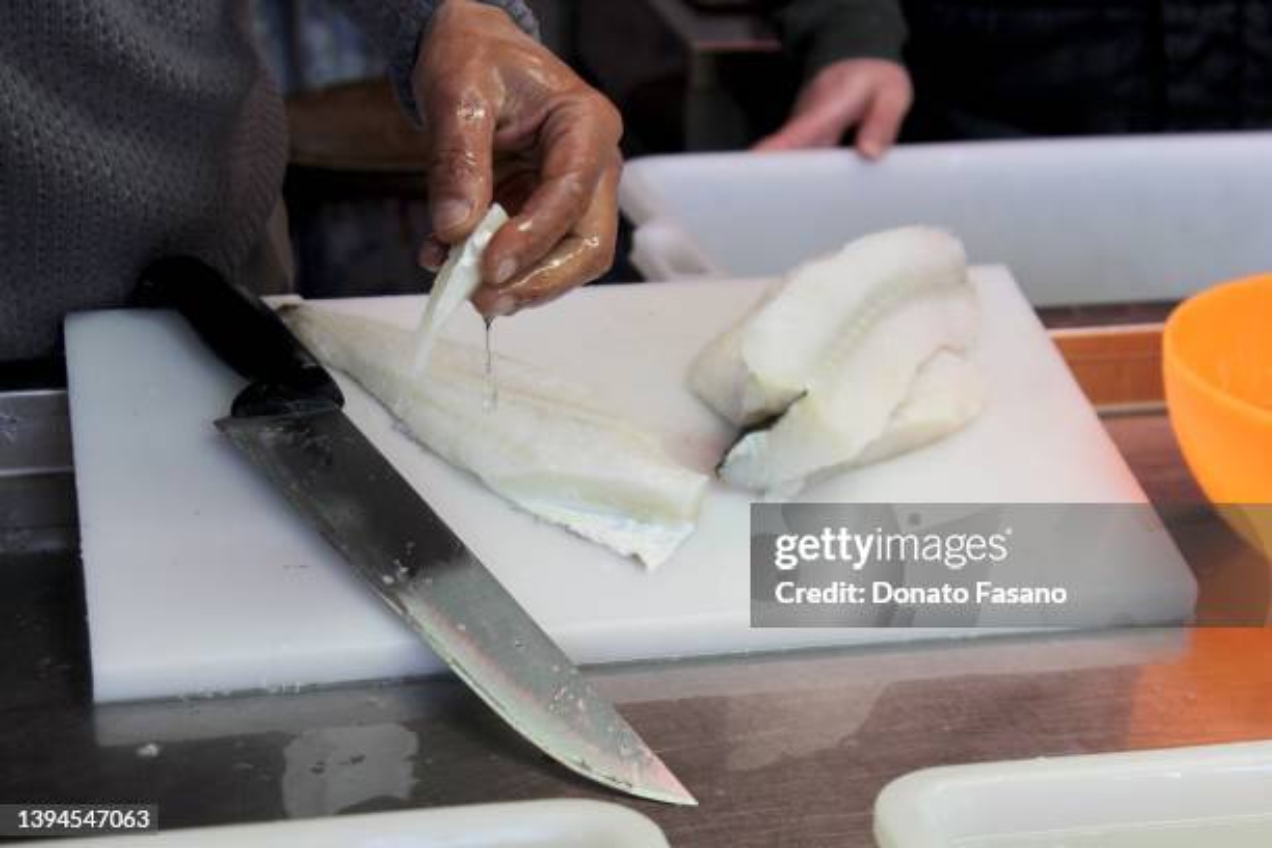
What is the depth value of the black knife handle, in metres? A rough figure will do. 1.3
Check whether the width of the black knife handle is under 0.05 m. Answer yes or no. Yes.
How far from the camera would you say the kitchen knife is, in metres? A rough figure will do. 1.2
